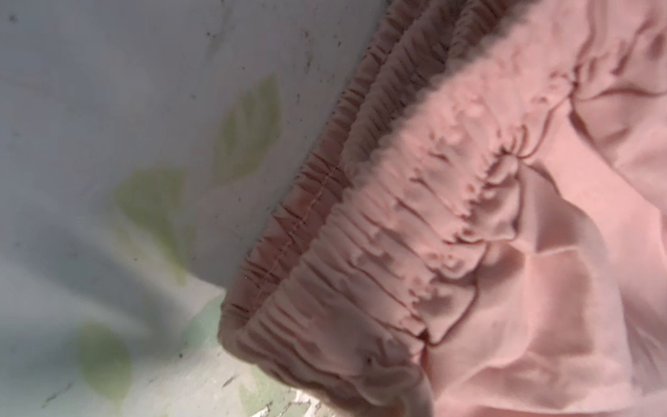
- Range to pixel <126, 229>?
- 9 cm.
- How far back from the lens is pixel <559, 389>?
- 12 cm.
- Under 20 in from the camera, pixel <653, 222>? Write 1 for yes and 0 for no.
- 1
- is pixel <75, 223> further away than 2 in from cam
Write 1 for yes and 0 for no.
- 1
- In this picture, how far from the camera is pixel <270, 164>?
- 11 cm.
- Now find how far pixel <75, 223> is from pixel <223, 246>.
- 4 cm.
